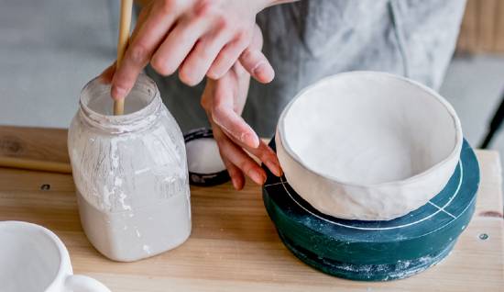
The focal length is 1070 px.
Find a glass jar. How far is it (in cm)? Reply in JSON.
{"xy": [130, 172], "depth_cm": 88.2}
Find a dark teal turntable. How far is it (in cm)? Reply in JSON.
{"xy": [375, 236], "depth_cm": 89.3}
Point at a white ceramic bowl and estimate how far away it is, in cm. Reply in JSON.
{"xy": [367, 145], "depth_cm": 99.6}
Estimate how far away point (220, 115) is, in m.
0.964
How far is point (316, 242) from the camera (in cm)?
90.6
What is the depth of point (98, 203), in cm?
90.0
